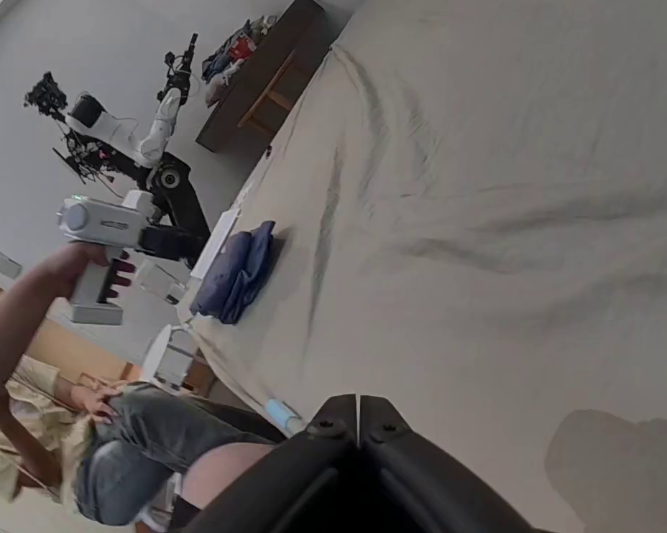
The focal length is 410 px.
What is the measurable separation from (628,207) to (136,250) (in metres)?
0.601

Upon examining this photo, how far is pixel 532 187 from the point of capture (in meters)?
0.241

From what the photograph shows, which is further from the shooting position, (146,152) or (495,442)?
(146,152)

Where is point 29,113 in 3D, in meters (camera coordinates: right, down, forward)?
(-1.758, -0.816, 1.807)

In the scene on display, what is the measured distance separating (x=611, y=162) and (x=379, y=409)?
0.645 feet

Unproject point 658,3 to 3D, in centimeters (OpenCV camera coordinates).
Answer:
(23.6, -18.7, 19.0)

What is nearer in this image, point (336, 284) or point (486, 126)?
point (486, 126)

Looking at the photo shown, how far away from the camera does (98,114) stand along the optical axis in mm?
1349

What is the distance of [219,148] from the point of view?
7.442 ft

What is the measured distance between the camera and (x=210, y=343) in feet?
2.284

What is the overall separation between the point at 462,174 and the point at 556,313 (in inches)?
6.40

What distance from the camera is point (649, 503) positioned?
0.346 ft

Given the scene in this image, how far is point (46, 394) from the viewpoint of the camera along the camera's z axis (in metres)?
0.830

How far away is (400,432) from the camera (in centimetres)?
8.8

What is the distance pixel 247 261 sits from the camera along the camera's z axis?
24.47 inches

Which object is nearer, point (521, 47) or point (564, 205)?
point (564, 205)

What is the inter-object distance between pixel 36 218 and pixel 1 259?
31.1cm

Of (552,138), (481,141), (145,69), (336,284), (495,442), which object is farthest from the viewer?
(145,69)

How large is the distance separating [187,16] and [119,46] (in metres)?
0.454

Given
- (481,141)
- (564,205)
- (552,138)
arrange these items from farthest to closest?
(481,141) → (552,138) → (564,205)

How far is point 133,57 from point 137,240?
2136 millimetres

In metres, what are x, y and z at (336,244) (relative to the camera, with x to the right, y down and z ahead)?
(0.003, -0.024, 0.447)

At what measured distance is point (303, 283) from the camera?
1.547ft
